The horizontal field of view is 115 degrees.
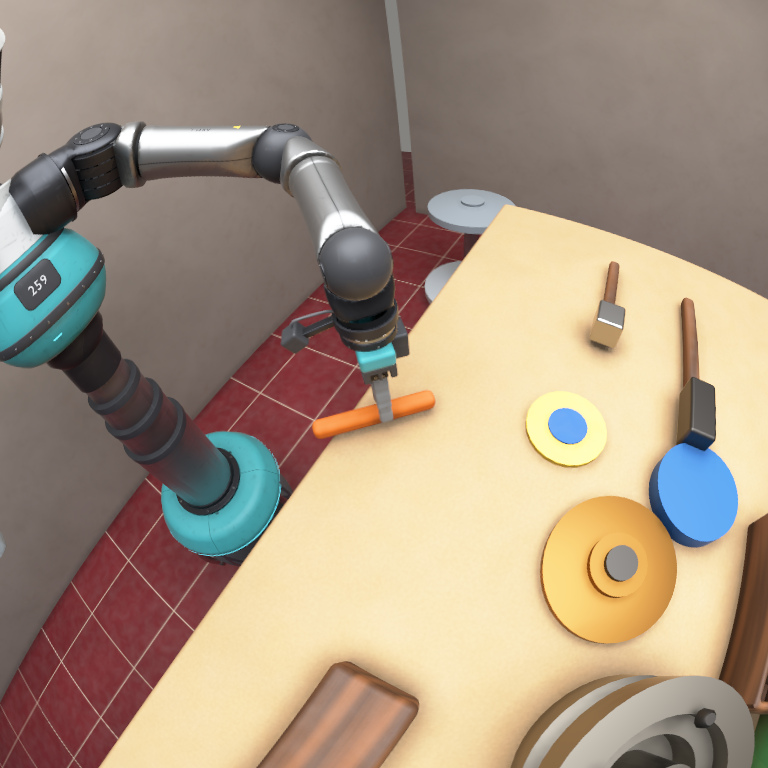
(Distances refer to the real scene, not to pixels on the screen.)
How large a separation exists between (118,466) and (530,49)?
2615 millimetres

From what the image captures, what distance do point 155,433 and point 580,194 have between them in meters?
2.185

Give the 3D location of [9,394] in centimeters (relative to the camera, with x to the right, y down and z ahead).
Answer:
(-112.7, 3.2, 76.2)

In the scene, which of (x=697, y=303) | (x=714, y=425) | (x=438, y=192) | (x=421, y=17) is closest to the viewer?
(x=714, y=425)

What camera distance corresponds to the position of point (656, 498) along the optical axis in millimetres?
400

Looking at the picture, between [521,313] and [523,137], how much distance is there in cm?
163.9

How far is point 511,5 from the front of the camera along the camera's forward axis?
1.115m

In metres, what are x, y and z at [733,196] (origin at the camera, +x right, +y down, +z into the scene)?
(1.753, -0.941, 1.185)

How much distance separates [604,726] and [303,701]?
31.3cm

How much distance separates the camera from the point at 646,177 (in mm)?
1440

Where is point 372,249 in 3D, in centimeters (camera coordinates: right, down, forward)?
(-1.0, -11.6, 31.9)

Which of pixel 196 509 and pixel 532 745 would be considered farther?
pixel 196 509

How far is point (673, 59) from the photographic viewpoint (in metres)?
0.912

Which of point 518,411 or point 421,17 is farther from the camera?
point 421,17

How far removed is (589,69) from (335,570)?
2.143m

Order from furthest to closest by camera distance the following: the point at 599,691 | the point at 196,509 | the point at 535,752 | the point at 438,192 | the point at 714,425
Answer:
the point at 438,192 → the point at 196,509 → the point at 714,425 → the point at 599,691 → the point at 535,752

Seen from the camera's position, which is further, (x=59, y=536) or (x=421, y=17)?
(x=421, y=17)

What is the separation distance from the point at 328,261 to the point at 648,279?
75.3 cm

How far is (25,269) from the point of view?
0.325 metres

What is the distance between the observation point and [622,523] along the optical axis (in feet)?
1.291

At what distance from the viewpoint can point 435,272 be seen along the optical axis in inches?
74.16

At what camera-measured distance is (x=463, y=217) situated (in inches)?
54.59

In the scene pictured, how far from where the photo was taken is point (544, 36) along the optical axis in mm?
1174
